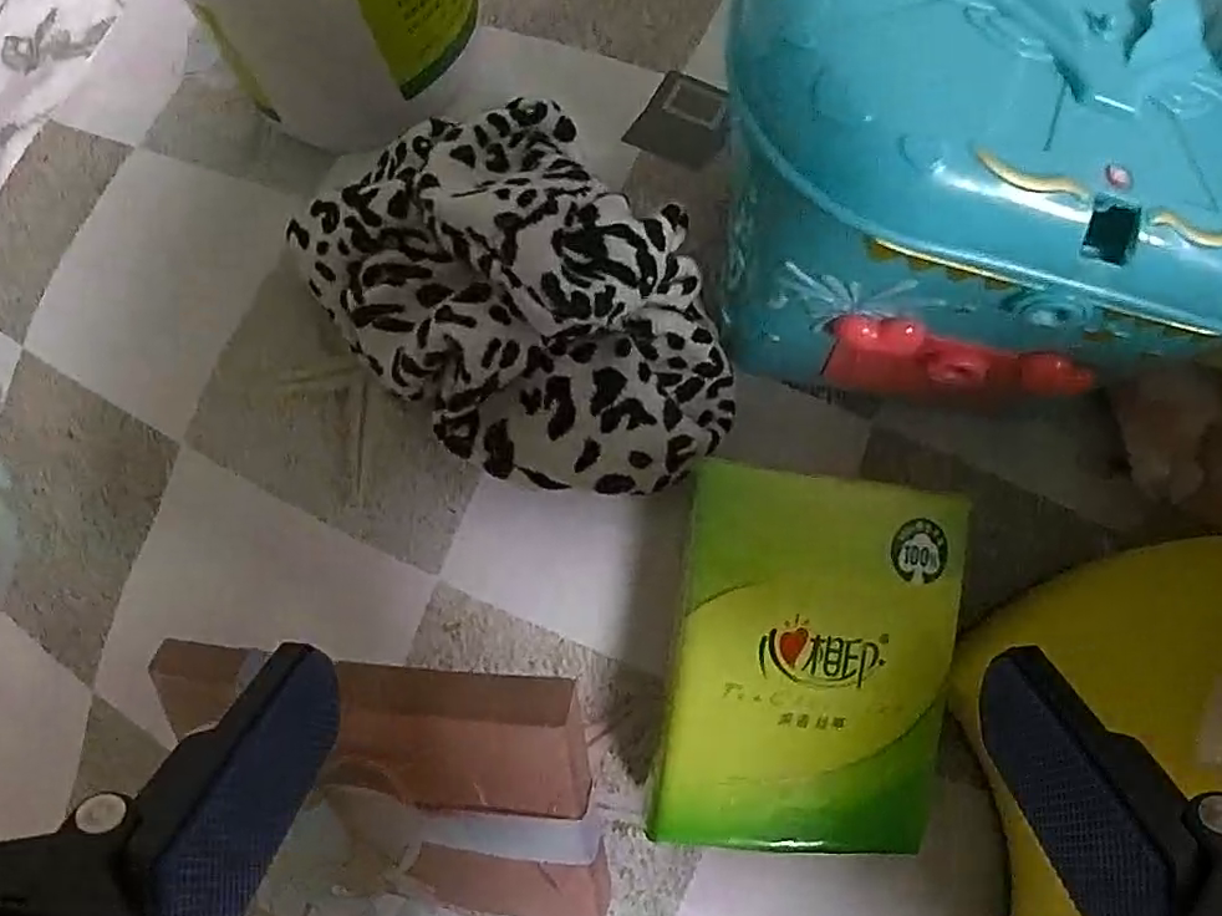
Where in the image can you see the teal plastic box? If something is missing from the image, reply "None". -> x=981, y=76
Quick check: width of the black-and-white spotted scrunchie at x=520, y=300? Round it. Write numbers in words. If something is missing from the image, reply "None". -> Two inches
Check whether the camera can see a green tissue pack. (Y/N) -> Y
